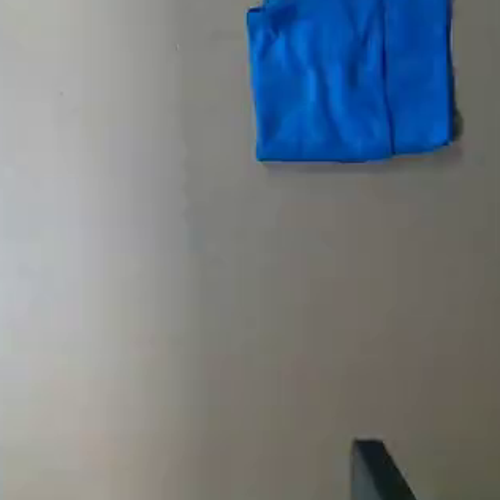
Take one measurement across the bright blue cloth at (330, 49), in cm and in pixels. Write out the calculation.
Real size ≈ 16.9 cm
Endpoints: (251, 56), (448, 41)
Size in the image = √((448 − 251)² + (56 − 41)²) = 198 px
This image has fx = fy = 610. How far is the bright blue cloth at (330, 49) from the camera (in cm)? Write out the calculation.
Distance = focal length × real size ÷ size in the image = 610 × 16.9 ÷ 198 = 52.1 cm
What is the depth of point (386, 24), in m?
0.523
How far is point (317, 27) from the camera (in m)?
0.528
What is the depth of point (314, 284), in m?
0.578
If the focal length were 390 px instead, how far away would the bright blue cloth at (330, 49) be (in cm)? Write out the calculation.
Distance = focal length × real size ÷ size in the image = 390 × 16.9 ÷ 198 = 33.3 cm
